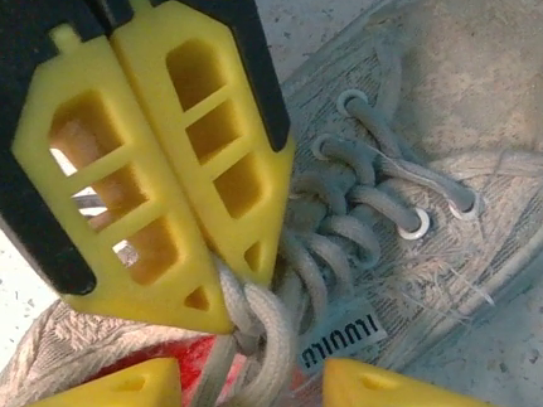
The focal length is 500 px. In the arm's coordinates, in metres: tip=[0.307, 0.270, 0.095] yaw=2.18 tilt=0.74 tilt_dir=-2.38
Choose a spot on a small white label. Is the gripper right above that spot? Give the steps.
Small white label: at (343, 337)
Where the gripper would land: (256, 377)
Offset right in the image ≈ 0.019 m
Offset up in the image ≈ 0.008 m
Image right, in the arm's axes = (cos(yaw), sin(yaw)) = (cos(2.18), sin(2.18)) = (-0.572, 0.820)
Image up, in the arm's axes = (-sin(yaw), cos(yaw)) = (-0.820, -0.572)
Move = offset right × image right + offset up × image up = 0.019 × (-0.572, 0.820) + 0.008 × (-0.820, -0.572) = (-0.017, 0.011) m
Goal = tip + move = (0.307, 0.270) + (-0.017, 0.011) = (0.290, 0.281) m
Length of the move = √((-0.017)² + 0.011²) = 0.02025 m
Lined up (within 0.02 m)? 0.02025 ≥ 0.02, so no
